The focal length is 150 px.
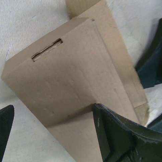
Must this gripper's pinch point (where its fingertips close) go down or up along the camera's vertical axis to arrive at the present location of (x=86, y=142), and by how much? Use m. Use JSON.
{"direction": "down", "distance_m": 0.041}

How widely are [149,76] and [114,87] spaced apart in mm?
112

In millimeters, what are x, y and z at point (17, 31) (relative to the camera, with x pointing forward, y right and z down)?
(155, -71, -56)

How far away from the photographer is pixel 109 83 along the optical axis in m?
0.149

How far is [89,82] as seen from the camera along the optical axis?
137 millimetres

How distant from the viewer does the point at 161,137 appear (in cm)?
7.4

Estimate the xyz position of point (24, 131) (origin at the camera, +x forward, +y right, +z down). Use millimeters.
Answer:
(188, -77, 69)

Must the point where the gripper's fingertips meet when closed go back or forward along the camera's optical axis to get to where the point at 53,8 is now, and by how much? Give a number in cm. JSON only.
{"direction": "forward", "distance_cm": 2.1}

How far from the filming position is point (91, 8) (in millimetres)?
171

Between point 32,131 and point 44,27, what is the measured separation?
0.138 metres

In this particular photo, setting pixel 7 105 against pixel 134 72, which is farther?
pixel 134 72

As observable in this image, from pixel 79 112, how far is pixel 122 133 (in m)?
0.061

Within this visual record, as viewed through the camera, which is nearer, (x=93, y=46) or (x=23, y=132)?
(x=93, y=46)

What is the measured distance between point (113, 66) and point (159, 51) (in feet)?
0.386

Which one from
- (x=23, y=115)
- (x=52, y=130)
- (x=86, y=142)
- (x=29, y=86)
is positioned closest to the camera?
(x=29, y=86)

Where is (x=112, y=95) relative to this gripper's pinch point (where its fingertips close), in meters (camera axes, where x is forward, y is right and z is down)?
(0.010, 0.059, -0.010)

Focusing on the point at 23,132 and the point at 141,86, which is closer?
the point at 23,132

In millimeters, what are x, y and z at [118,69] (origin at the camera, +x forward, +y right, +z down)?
(215, 52, -16)

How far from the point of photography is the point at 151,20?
0.241 metres

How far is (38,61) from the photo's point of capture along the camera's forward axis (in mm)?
109

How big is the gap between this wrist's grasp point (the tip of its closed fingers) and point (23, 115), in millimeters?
64

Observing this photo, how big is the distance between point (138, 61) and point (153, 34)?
1.96 inches

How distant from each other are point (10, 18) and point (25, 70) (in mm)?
79

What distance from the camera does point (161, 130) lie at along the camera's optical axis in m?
0.174

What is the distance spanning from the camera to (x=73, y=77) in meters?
0.127

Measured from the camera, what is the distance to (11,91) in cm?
16.8

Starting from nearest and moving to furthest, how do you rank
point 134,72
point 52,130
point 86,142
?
point 52,130
point 86,142
point 134,72
